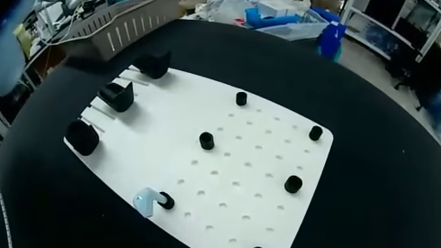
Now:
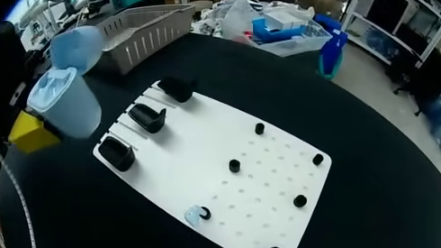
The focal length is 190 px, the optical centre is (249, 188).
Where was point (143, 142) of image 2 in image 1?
[110, 123]
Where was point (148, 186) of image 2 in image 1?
[109, 170]
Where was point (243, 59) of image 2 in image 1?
[229, 38]
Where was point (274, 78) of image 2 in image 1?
[262, 52]
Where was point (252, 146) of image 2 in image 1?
[231, 119]
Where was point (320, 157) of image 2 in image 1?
[319, 130]
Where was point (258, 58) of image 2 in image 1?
[247, 36]
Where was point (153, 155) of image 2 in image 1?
[119, 136]
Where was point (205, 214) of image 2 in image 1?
[165, 201]
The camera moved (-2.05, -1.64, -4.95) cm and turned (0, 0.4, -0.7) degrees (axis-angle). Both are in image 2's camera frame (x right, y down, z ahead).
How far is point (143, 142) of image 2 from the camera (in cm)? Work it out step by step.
In image 1: (110, 123)
Lens distortion: too large to triangulate
Estimated depth ≈ 21.2 cm
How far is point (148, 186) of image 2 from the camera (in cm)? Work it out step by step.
In image 1: (109, 170)
Lens distortion: too large to triangulate
Estimated depth ≈ 19.5 cm
